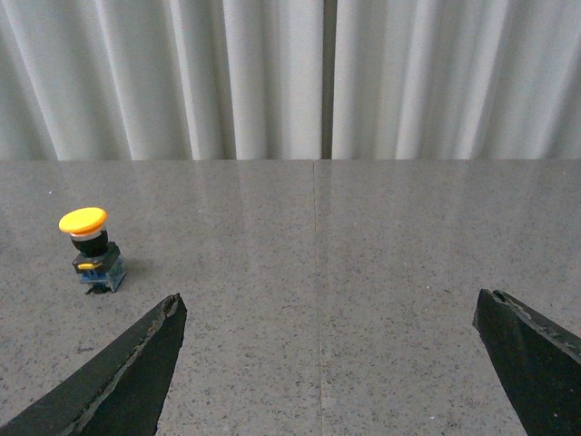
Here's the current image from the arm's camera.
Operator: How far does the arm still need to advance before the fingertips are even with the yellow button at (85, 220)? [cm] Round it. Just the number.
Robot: 20
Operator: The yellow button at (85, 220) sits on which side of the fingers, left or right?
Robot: left
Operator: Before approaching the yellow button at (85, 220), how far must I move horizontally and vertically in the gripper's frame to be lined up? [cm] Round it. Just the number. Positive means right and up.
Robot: (-19, -9)
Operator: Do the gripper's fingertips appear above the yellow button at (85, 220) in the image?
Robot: no
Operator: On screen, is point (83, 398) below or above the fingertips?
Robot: below
